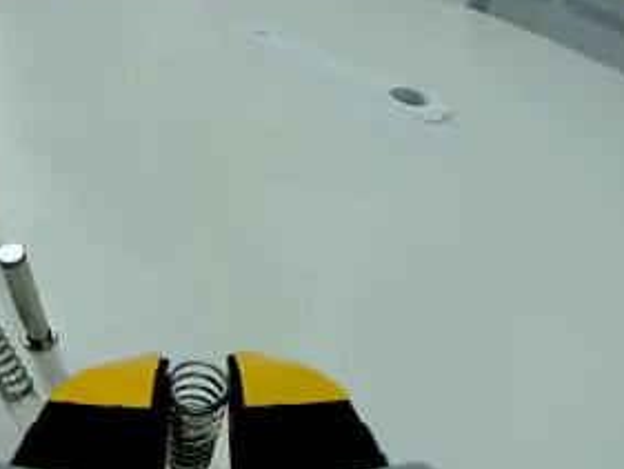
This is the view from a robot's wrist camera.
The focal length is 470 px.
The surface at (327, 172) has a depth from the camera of 13.0 inches.
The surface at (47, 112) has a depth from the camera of 13.1 inches.
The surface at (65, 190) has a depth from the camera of 10.5 inches.
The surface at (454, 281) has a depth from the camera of 10.5 inches.
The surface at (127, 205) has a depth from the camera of 10.5 inches.
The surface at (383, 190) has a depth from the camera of 12.8 inches.
